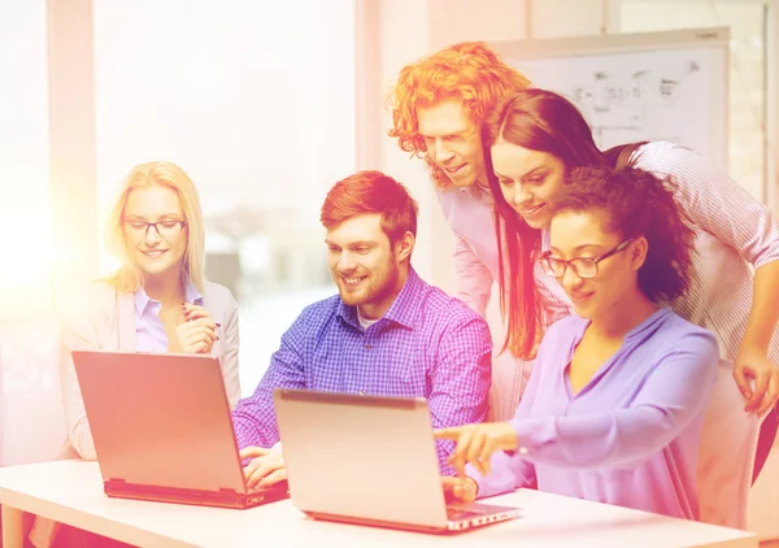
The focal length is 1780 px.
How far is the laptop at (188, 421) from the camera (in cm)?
293.4
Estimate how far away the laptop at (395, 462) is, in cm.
270.1
